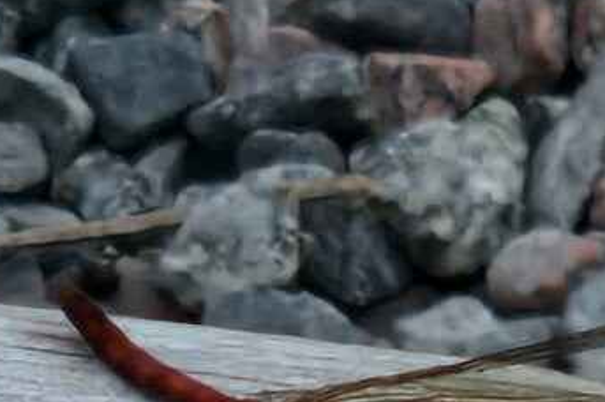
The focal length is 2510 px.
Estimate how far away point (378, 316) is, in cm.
21.0
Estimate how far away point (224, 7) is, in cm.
22.8
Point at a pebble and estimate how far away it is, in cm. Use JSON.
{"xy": [450, 186], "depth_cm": 21.1}
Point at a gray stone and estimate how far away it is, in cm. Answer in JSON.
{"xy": [290, 103], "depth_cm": 21.8}
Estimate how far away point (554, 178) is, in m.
0.217
